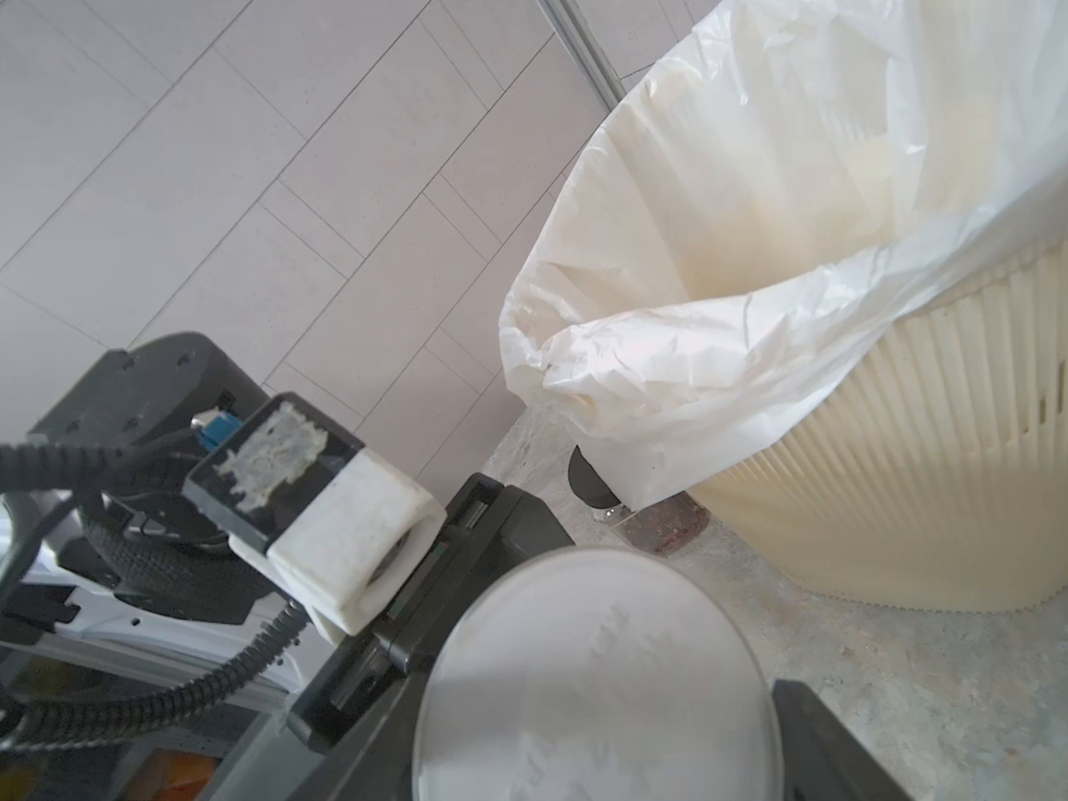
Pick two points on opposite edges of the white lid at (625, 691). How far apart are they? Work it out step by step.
Real size ≈ 5.9 cm
Edges: (426, 691), (768, 691)
Size in pixels = 768 − 426 = 342 px
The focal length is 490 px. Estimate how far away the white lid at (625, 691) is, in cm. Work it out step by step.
Distance = focal length × real size / size in pixels = 490 × 5.9 / 342 = 8.5 cm
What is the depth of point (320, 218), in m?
0.661
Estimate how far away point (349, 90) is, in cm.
63.7
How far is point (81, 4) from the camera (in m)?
0.511
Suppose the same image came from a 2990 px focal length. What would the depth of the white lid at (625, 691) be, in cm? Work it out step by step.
Distance = focal length × real size / size in pixels = 2990 × 5.9 / 342 = 51.6 cm
